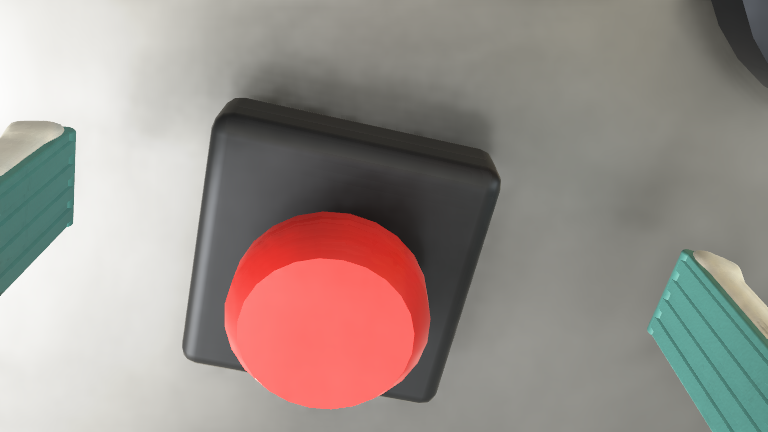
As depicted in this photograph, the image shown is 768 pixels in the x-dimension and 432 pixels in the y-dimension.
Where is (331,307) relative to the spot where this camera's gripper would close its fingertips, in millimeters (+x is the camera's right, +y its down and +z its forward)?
(-11, 16, -15)

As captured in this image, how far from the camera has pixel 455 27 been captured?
0.605 feet

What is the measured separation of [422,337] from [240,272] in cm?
4.4

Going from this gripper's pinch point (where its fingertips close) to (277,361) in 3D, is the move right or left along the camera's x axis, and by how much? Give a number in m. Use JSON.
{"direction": "left", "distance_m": 0.024}

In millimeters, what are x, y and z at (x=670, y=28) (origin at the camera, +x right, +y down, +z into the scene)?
(74, -49, 185)

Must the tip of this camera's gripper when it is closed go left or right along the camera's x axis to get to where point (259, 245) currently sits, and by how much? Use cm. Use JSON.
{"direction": "left", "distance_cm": 2.8}

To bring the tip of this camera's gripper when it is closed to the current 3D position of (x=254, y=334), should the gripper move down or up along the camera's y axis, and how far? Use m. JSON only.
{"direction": "down", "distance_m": 0.022}

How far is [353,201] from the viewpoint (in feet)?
0.583

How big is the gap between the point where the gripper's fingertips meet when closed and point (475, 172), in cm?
2.8

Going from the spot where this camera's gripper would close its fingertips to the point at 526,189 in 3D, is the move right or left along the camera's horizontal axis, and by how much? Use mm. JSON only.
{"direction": "right", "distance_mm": 41}

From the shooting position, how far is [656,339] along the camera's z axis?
0.178m

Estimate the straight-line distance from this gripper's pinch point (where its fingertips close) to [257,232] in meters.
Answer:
0.033

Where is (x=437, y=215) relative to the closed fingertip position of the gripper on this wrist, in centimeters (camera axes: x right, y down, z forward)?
(1.4, -0.4, 0.7)

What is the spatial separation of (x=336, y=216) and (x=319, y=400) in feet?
0.143

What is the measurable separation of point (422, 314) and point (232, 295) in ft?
0.142

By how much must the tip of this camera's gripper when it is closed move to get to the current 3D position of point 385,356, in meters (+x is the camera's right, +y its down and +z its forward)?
(0.001, 0.028, -0.010)

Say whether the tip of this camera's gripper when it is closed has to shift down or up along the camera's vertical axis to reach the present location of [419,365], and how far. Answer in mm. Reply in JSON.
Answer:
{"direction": "down", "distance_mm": 37}

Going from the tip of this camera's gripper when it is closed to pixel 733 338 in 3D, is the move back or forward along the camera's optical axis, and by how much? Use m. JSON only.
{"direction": "back", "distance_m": 0.026}

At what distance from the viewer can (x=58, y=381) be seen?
228mm

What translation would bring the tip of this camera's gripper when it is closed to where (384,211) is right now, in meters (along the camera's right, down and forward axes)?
(0.001, -0.005, 0.006)
